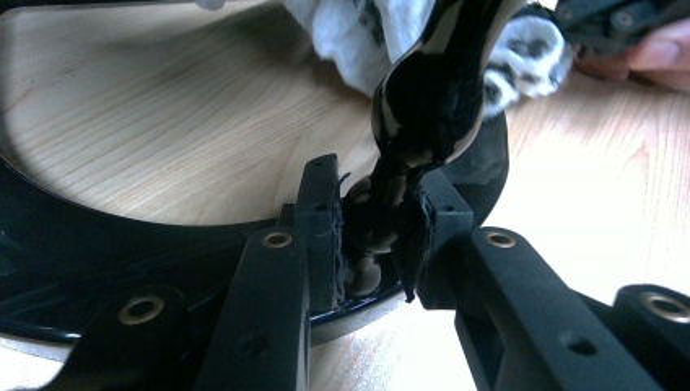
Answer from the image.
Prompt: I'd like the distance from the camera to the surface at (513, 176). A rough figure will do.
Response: 17cm

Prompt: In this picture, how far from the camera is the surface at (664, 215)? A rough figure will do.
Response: 17cm

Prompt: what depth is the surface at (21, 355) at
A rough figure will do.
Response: 9cm

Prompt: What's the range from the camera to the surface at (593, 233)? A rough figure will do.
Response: 15cm

